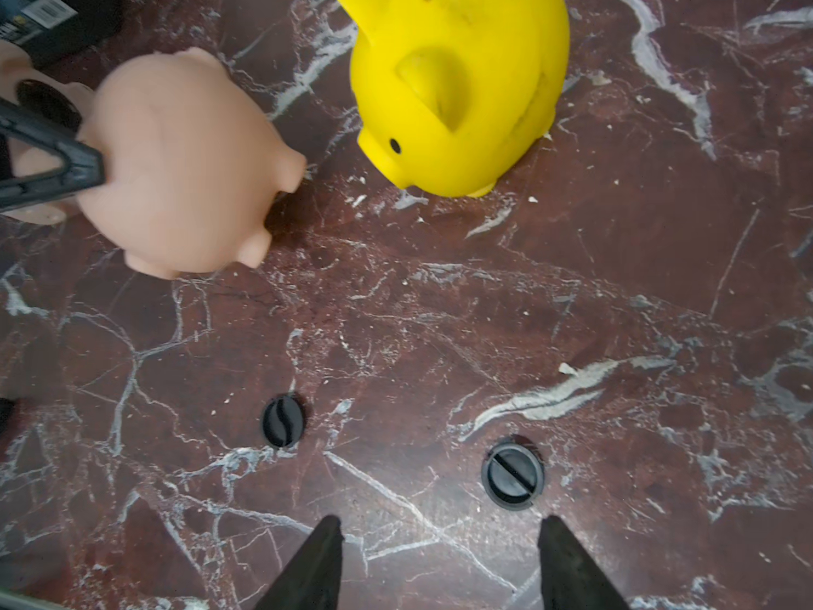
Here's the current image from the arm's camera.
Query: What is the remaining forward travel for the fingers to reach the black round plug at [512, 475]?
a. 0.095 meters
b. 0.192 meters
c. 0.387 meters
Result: a.
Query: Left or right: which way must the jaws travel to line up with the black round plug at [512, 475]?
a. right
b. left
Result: a.
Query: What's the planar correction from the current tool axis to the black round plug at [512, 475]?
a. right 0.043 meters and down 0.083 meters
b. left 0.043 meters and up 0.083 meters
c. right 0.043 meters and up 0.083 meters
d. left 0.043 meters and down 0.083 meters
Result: a.
